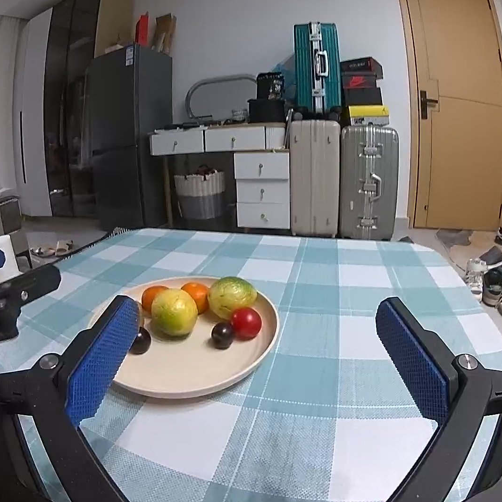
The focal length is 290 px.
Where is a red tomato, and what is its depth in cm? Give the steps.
Location: (245, 321)
Opposite edges: (241, 307), (252, 338)
Size in the image = sqrt((252 - 241)^2 + (338 - 307)^2) = 33 px
Actual size ≈ 3.3 cm
Depth = focal length * actual size / size in the image = 290 * 3.3 / 33 = 29.0 cm
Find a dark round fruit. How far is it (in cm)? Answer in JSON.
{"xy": [221, 333], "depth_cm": 25.9}
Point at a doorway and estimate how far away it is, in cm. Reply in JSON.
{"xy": [460, 114], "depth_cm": 174.0}
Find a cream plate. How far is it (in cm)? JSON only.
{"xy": [185, 367], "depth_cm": 23.8}
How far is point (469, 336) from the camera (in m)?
0.240
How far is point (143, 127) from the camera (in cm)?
196.2
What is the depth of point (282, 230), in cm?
188.3
